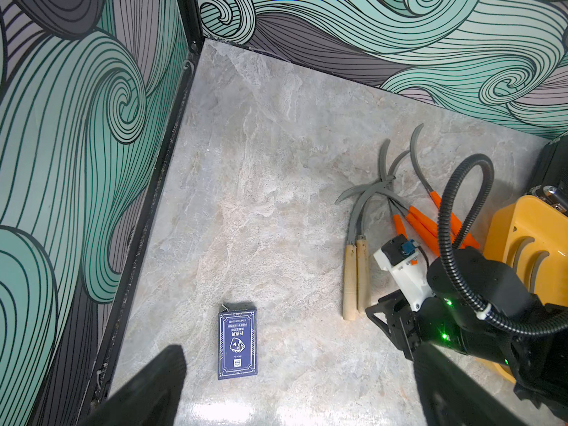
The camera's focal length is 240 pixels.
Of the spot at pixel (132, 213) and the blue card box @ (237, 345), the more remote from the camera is the spot at pixel (132, 213).
